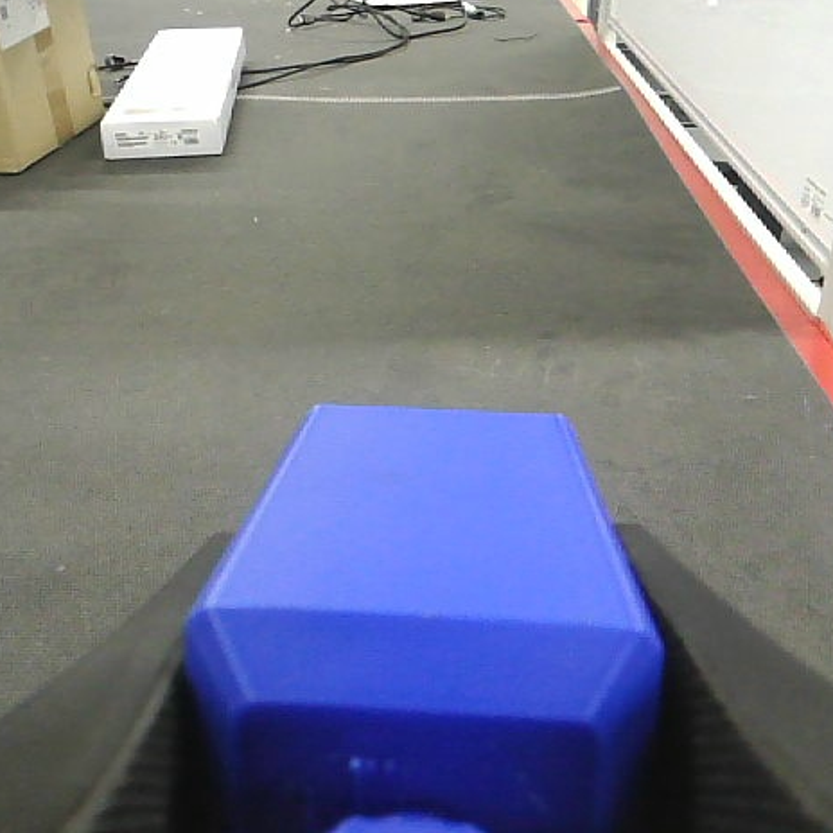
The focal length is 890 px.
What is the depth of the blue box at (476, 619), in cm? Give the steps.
Real size ≈ 4.6 cm
Edge pixels: (189, 619), (654, 619)
Size in the image = 654 - 189 = 465 px
Depth = focal length × real size / size in the image = 890 × 4.6 / 465 = 8.8 cm
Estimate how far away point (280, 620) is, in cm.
8.6
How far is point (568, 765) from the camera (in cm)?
8.0
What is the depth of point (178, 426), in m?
0.590
